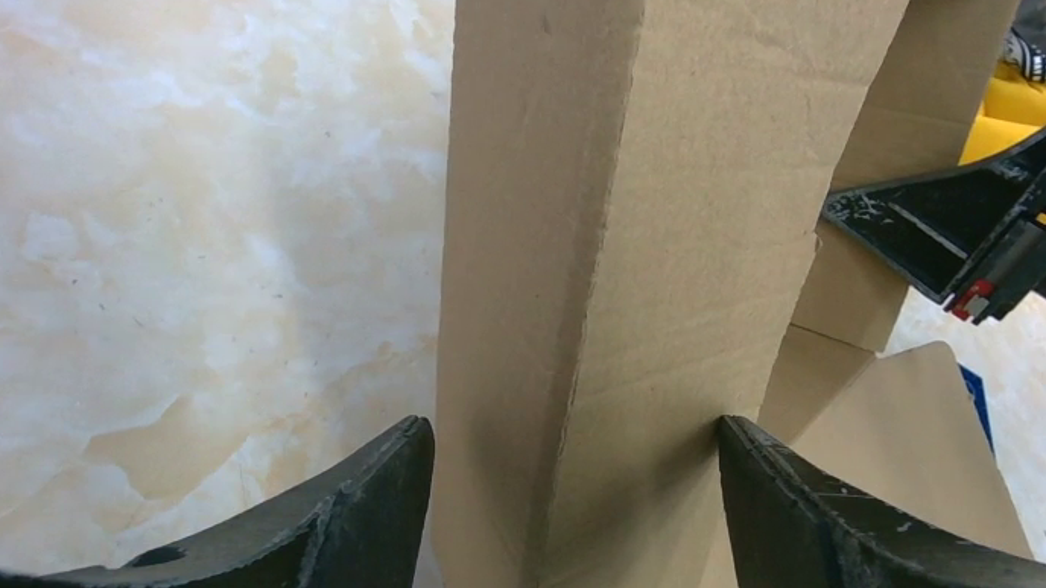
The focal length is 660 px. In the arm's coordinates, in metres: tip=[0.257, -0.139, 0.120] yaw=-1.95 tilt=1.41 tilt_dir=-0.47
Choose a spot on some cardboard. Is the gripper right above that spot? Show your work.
Cardboard: at (659, 98)
Where the gripper would land: (573, 433)
Error right in the image ≈ -0.024 m (as if seen from straight overhead; perspective puts the point's pixel right of the landing spot)
Error up in the image ≈ 0.022 m
Image right, in the arm's axes = (cos(yaw), sin(yaw)) = (cos(-1.95), sin(-1.95)) = (-0.370, -0.929)
Image up, in the arm's axes = (-sin(yaw), cos(yaw)) = (0.929, -0.370)
Move = error right * image right + error up * image up = -0.024 * (-0.370, -0.929) + 0.022 * (0.929, -0.370) = (0.029, 0.014) m
New position = tip + move = (0.257, -0.139) + (0.029, 0.014) = (0.286, -0.125) m
Length of the move = sqrt(0.029^2 + 0.014^2) = 0.032 m
Lined up (within 0.02 m)? 0.032 >= 0.02, so no
